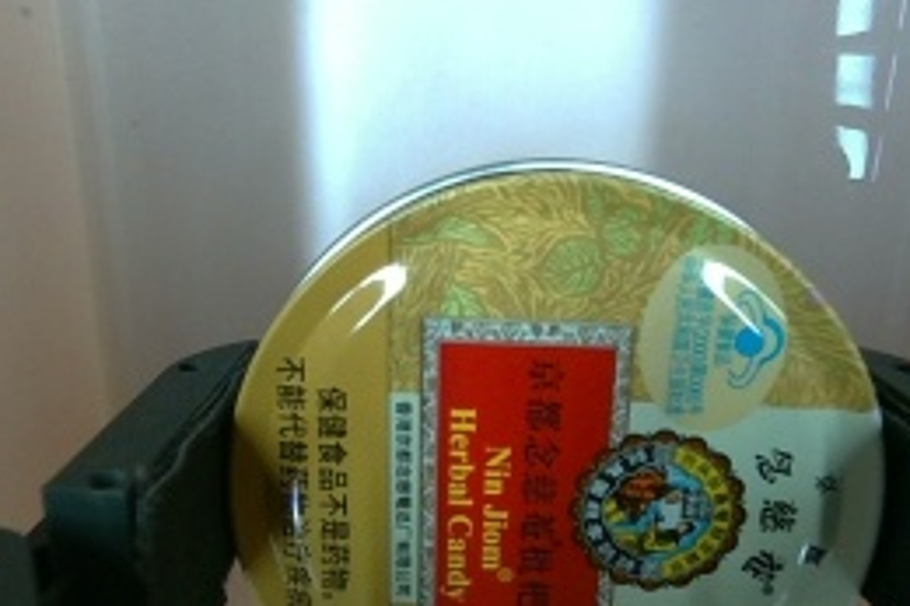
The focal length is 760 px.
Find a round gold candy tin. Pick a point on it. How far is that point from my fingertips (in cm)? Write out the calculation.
Where the fingertips would meet: at (527, 396), depth ≈ 11.2 cm
Round gold candy tin: at (558, 446), depth ≈ 7.1 cm
Ahead = object depth − fingertip depth = 7.1 − 11.2 = -4.1 cm
Right of the fingertips ≈ 0.0 cm
Down from the fingertips ≈ 0.2 cm
Distance = √(ahead² + right² + down²) = √((-4.1)² + 0.0² + 0.2²) = 4.1 cm
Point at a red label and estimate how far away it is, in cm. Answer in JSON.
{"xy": [523, 394], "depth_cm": 7.0}
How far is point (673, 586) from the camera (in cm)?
7.4
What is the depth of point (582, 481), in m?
0.072
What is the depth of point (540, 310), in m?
0.069
